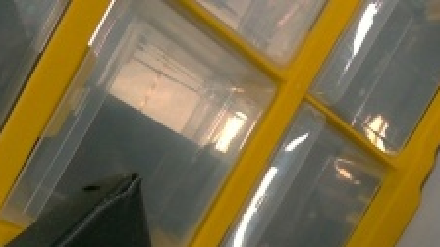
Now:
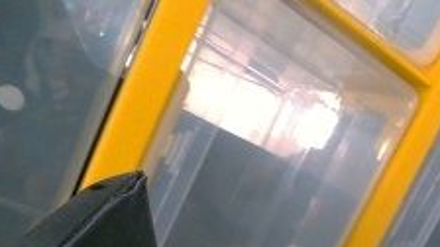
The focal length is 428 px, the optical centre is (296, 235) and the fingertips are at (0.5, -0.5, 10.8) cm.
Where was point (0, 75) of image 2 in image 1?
out of view
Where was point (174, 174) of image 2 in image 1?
[76, 118]
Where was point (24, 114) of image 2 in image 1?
out of view
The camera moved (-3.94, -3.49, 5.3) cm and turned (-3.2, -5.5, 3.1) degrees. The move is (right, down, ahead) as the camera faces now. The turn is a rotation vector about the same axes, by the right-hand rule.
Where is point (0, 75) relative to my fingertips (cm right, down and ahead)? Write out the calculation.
In image 1: out of view, so can't triangulate
Depth: about 11.4 cm
Right of the camera = (x - centre x) * depth / focal length = (0 - 296) * 11.4 / 428 = -7.9 cm
Down from the camera = (y - centre y) * depth / focal length = (75 - 235) * 11.4 / 428 = -4.3 cm
Offset = (right, down, depth) - fingertips = (-7.9, -4.3, 11.4) - (0.5, -0.5, 10.8) = (-8.4, -3.8, 0.6) cm
Is that point where the fingertips would close? no
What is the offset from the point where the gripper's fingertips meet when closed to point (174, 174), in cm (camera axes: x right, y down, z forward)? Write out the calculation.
In image 1: (76, 118)
Lens distortion: small
Without the rotation = (76, 118) rotated by (3.2, 5.5, -3.1) degrees = (116, 108)
Shift in y = 108 - 174 = -66 px
Pixels from centre = 108 - 235 = -127 px
Depth = (focal length * move down - pixels from centre * move ahead) / shift = (428 * (-3.49) - (-127) * 5.3) / (-66) = (-1493.72 - (-673.1)) / (-66) = -820.62 / (-66) = 12.4 cm
Right of the camera = (x - centre x) * depth / focal length = (174 - 296) * 12.4 / 428 = -3.5 cm
Down from the camera = (y - centre y) * depth / focal length = (174 - 235) * 12.4 / 428 = -1.8 cm
Offset = (right, down, depth) - fingertips = (-3.5, -1.8, 12.4) - (0.5, -0.5, 10.8) = (-4.0, -1.3, 1.6) cm
Is that point where the fingertips would close? no
